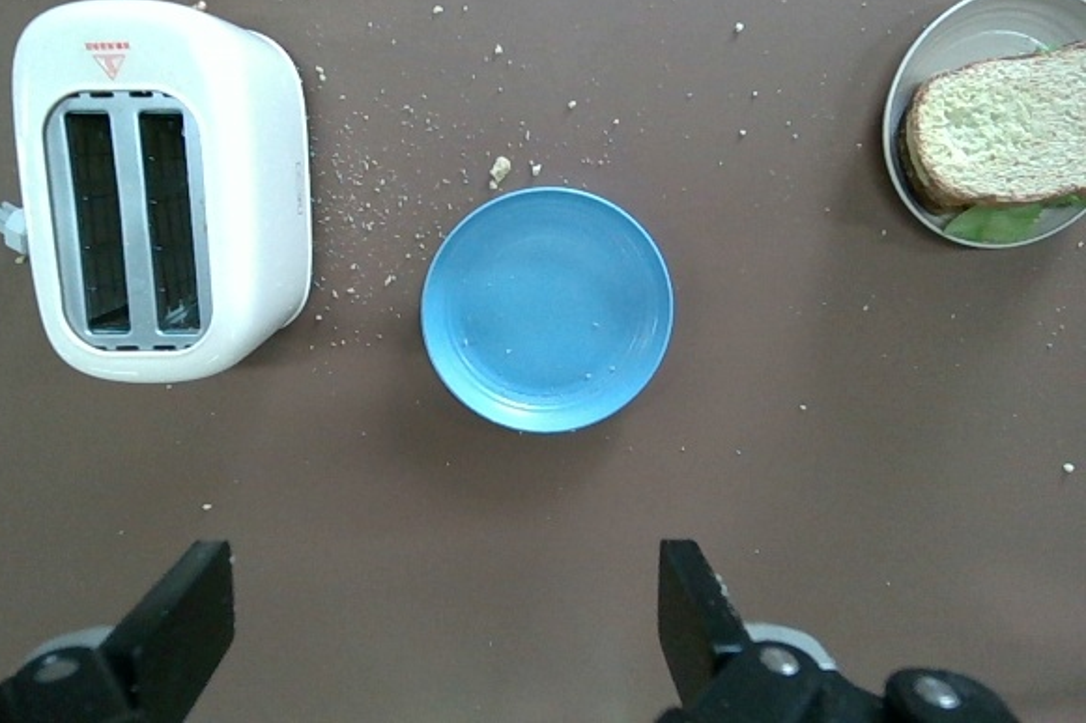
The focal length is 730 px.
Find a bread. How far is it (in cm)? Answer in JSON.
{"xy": [993, 129], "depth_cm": 54.0}
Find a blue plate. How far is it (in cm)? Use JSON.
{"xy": [548, 303], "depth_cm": 58.7}
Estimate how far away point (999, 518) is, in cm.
63.7
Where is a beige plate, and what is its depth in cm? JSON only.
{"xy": [1008, 21], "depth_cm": 55.0}
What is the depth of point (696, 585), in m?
0.127
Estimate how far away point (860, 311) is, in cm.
60.0
